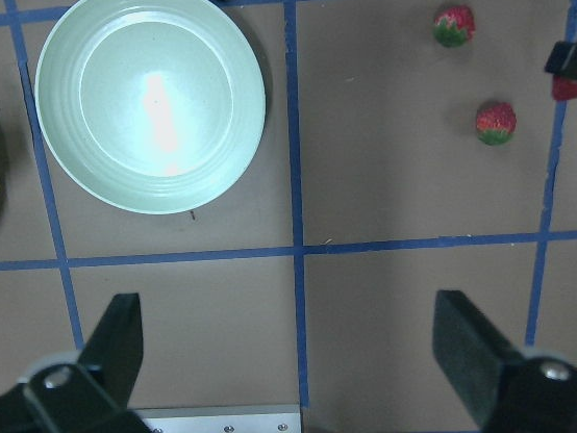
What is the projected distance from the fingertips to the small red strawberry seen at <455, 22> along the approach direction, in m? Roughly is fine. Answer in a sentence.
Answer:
Moving straight along its axis, the tool tip reaches the level of the small red strawberry seen at <455, 22> after 0.26 metres.
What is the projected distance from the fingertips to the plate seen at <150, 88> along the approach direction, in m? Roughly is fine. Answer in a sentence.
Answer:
Moving straight along its axis, the tool tip reaches the level of the plate seen at <150, 88> after 0.29 metres.
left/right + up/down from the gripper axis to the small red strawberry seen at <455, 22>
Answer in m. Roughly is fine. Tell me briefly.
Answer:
You'd move 0.14 metres to the right and 0.12 metres up.
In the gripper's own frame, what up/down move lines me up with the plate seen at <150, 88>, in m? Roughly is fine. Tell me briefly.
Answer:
You'd move 0.06 metres up.
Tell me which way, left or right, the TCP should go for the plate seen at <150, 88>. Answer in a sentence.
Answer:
To bring the tool in line with the plate seen at <150, 88>, nudge it left.
